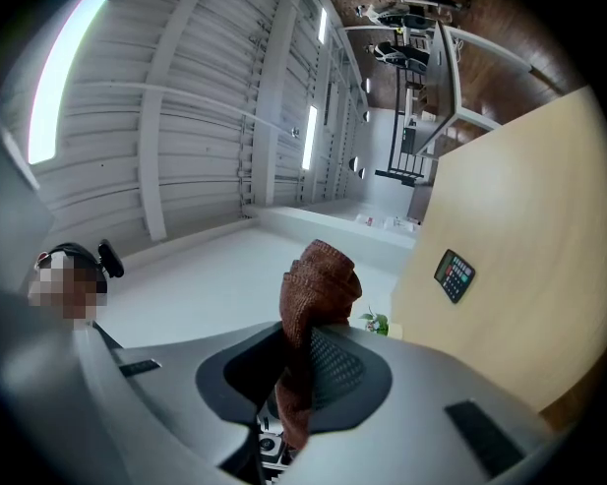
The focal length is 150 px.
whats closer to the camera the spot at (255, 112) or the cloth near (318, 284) The cloth near (318, 284) sits closer.
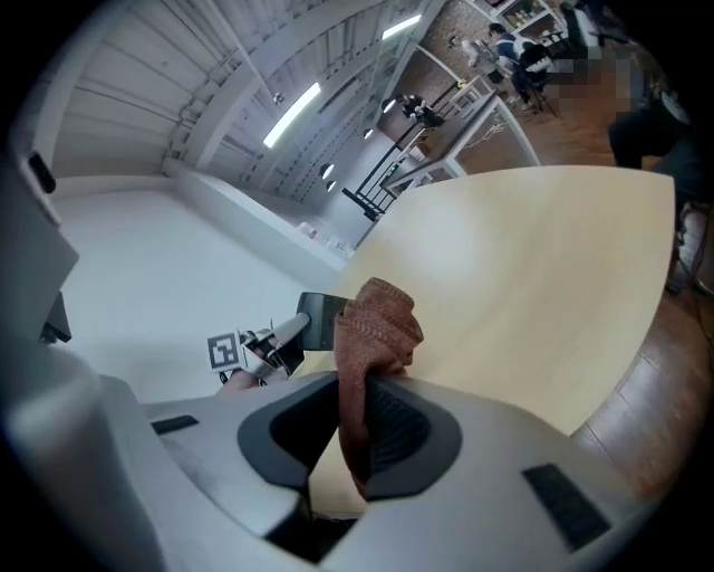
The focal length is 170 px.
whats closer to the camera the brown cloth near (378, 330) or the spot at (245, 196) The brown cloth near (378, 330) sits closer.
